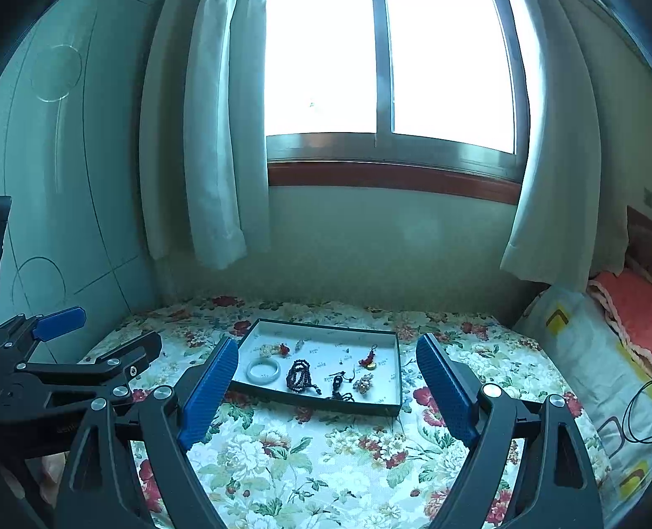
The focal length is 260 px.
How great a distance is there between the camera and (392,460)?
0.936 ft

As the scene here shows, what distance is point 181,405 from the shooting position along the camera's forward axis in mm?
67

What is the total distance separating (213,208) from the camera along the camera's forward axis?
56.1 centimetres

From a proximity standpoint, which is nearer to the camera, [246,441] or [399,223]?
[246,441]

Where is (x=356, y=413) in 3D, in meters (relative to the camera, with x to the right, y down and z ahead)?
(0.051, 0.249, 0.374)

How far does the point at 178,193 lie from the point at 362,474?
0.834m

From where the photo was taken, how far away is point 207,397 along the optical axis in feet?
0.261

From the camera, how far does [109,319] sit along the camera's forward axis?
1.955 ft

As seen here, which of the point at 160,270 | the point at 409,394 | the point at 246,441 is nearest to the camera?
the point at 246,441

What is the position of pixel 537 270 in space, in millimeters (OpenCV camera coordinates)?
(576, 12, 523)

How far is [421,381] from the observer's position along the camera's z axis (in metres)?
0.439

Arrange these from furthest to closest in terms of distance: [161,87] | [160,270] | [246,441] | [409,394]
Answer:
[160,270], [161,87], [409,394], [246,441]

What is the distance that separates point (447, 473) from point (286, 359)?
0.382m

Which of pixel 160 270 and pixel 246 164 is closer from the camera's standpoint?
pixel 246 164

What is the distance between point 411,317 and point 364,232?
0.279 m

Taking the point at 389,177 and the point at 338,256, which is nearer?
the point at 389,177

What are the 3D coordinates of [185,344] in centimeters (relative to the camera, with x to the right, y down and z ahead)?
(-33.9, 19.2, 53.1)

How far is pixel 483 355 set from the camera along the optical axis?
48.6cm

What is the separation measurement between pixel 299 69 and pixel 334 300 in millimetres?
812

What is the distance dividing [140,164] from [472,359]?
1046 mm

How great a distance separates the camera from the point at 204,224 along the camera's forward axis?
56.4 cm

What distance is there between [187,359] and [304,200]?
0.527 m

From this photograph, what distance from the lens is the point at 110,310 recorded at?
1.976 ft
